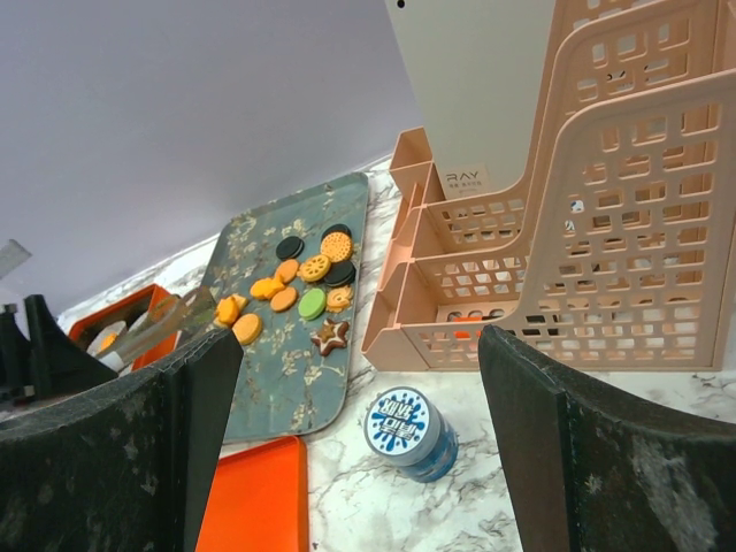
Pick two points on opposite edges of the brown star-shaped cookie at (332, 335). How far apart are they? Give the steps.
True span: about 4.9 cm
Edges: (318, 350), (347, 322)
Span in the image = sqrt((347 - 318)^2 + (350 - 322)^2) = 40 px
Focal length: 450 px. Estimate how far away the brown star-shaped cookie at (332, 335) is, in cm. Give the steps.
Distance = focal length * true span / span in the image = 450 * 4.9 / 40 = 55.1 cm
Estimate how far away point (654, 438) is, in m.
0.055
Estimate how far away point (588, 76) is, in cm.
27.8
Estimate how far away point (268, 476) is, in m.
0.490
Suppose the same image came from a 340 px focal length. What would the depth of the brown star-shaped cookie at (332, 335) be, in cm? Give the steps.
Distance = focal length * true span / span in the image = 340 * 4.9 / 40 = 41.7 cm
